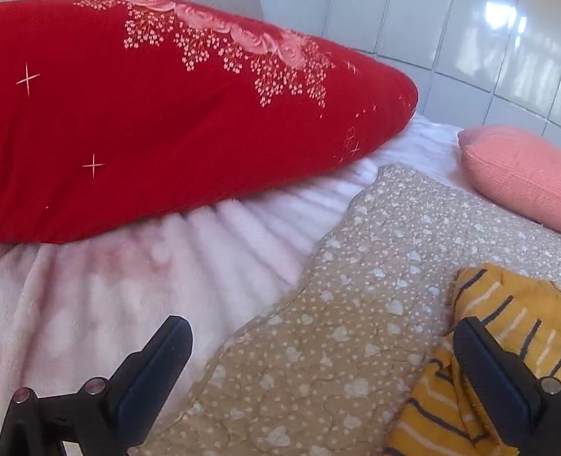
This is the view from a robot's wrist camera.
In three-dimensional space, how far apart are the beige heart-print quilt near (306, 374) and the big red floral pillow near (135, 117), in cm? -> About 24.1 cm
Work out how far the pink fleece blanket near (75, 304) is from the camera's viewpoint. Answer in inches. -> About 8.5 in
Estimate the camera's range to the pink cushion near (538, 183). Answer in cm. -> About 41.9 cm
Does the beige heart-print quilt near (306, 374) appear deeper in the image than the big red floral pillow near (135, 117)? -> No
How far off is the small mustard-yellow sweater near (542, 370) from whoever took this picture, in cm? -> About 15.7 cm
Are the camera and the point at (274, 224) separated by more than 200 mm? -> Yes
